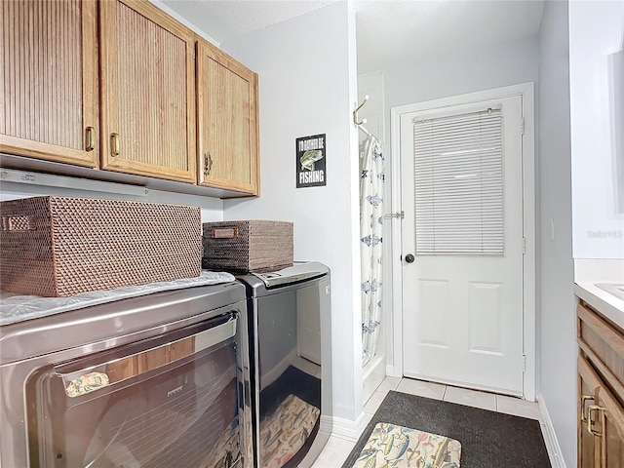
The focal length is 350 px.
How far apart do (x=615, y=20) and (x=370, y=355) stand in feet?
7.42

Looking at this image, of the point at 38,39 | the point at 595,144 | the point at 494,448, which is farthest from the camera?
the point at 494,448

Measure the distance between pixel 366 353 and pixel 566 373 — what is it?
4.12 feet

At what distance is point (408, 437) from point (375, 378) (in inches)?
26.2

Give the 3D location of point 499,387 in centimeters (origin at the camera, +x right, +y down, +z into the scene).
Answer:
(135, 110, 252)

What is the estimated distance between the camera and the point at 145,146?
1501 millimetres

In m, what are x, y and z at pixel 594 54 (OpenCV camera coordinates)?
(1.15, -0.73, 1.43)

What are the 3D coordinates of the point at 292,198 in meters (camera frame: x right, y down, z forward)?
(-0.11, -0.21, 2.11)

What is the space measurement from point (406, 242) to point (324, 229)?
1047 millimetres

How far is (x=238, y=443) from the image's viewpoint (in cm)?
131

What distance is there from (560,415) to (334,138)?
1816mm

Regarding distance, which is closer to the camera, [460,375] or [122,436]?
[122,436]

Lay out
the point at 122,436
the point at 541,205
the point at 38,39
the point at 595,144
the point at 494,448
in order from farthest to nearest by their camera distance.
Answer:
the point at 541,205 > the point at 494,448 > the point at 595,144 > the point at 38,39 > the point at 122,436

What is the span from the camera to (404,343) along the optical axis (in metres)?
2.83

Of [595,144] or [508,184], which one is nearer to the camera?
[595,144]

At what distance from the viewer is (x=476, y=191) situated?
8.46 feet

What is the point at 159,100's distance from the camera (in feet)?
5.09

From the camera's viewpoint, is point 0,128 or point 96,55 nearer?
point 0,128

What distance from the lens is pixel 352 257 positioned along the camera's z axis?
1.96 metres

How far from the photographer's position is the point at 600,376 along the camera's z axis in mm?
1103

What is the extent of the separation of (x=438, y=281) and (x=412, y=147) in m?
1.07

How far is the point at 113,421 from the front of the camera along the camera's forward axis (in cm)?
90

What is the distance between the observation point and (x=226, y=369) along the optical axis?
1270 millimetres
